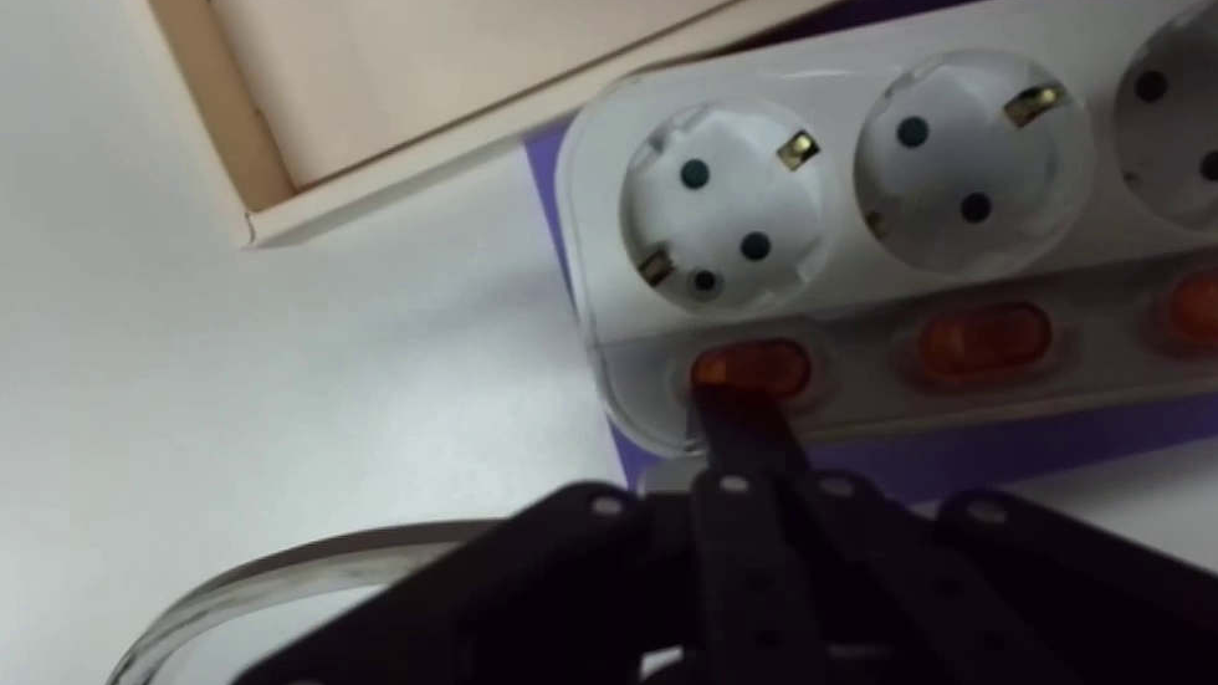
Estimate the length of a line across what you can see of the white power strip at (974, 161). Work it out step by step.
Physical span: about 7.3 cm
Opposite edges: (952, 8), (1012, 417)
Span in the image = sqrt((1012 - 952)^2 + (417 - 8)^2) = 413 px
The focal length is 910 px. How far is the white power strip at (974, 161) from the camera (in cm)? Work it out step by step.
Depth = focal length * physical span / span in the image = 910 * 7.3 / 413 = 16.1 cm
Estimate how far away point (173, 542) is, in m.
0.24
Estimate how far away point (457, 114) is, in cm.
20.7
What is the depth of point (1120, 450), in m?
0.20
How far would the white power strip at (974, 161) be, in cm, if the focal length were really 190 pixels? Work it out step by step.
Depth = focal length * physical span / span in the image = 190 * 7.3 / 413 = 3.4 cm
